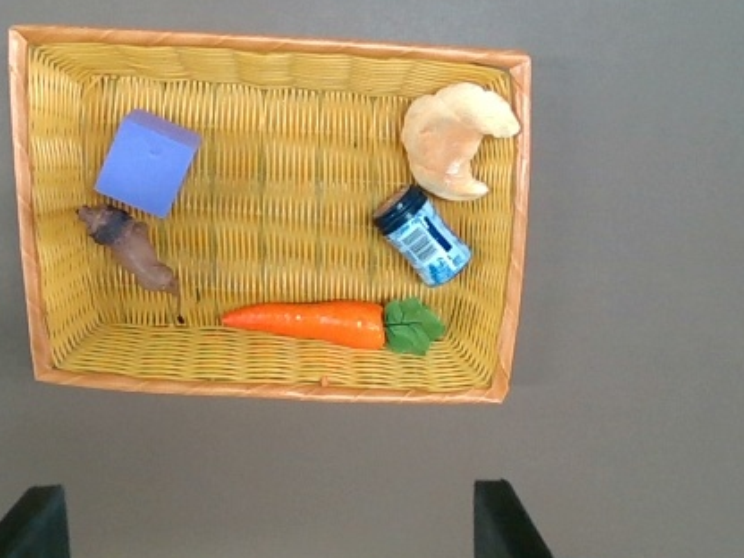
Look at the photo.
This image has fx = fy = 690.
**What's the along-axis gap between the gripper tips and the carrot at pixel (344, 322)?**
Approx. 0.425 metres

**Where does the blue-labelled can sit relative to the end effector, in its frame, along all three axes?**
0.087 metres right, 0.031 metres up, 0.403 metres forward

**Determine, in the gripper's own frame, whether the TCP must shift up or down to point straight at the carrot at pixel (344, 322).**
Down

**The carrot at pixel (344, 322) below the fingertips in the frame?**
No

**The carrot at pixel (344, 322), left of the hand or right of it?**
Right

